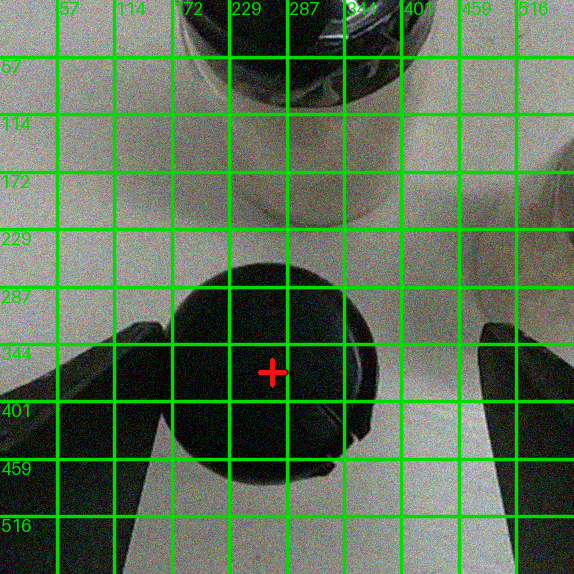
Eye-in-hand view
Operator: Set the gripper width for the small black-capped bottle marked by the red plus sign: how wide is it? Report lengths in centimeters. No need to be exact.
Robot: approx. 4 centimeters
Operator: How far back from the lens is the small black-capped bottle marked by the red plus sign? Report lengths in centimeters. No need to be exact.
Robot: approx. 13 centimeters
